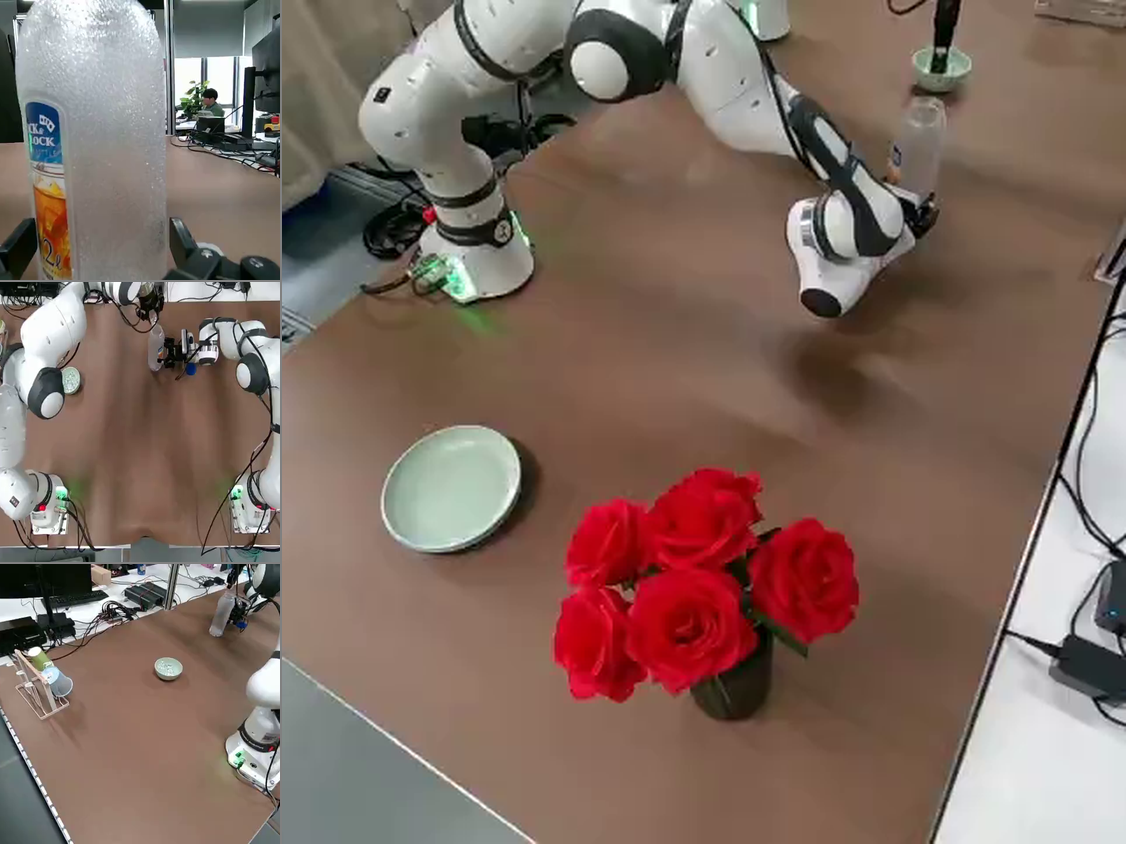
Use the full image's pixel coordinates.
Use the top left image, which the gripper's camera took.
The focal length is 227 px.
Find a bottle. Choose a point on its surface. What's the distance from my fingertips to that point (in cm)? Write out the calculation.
Where the fingertips would meet: pixel (105, 220), depth ~ 15.6 cm
Bottle: pixel (111, 146), depth ~ 11.5 cm
Ahead = object depth - fingertip depth = 11.5 - 15.6 = -4.1 cm
Right of the fingertips ~ 0.5 cm
Down from the fingertips ~ -5.2 cm
Distance = sqrt(ahead**2 + right**2 + down**2) = sqrt((-4.1)**2 + 0.5**2 + (-5.2)**2) = 6.6 cm
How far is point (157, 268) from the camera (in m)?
0.140
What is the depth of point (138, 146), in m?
0.121
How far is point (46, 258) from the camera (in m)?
0.129
